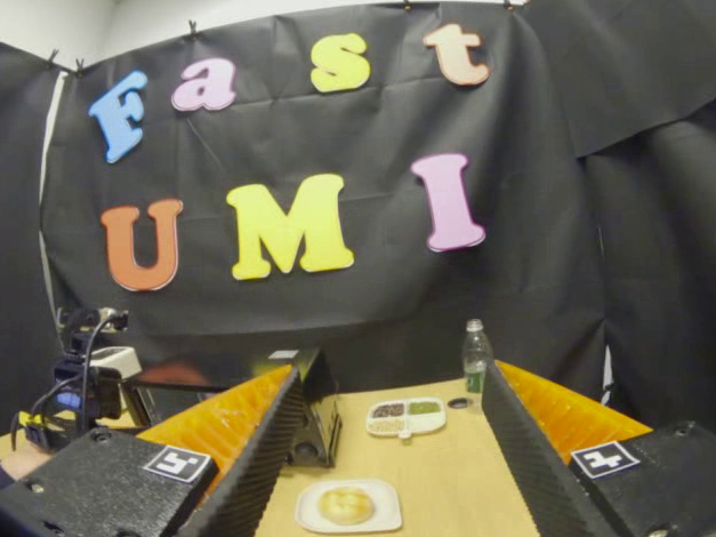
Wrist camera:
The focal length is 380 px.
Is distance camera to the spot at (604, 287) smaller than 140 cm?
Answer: yes
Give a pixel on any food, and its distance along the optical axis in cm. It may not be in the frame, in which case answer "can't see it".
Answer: (346, 505), 44 cm
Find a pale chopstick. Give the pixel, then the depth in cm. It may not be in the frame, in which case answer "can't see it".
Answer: can't see it
